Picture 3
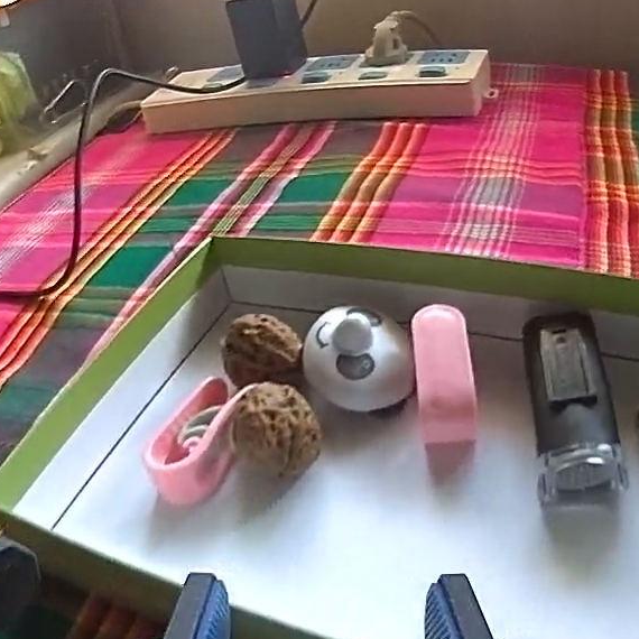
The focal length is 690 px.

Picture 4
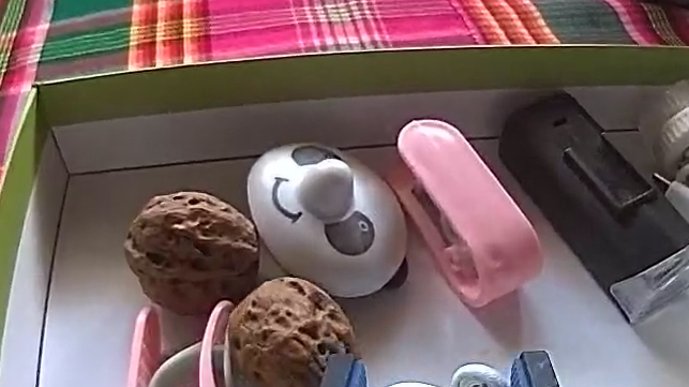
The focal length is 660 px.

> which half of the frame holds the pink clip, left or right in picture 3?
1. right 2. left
2.
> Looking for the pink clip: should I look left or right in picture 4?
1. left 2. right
2.
